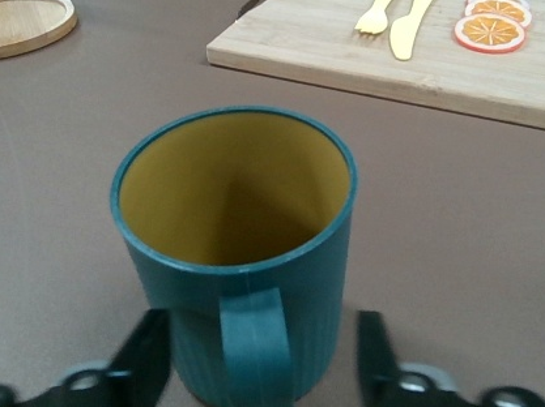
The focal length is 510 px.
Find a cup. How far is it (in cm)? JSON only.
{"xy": [231, 222], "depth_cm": 23.5}
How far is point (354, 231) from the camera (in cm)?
27.9
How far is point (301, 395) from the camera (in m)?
0.21
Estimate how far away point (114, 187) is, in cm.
16.7
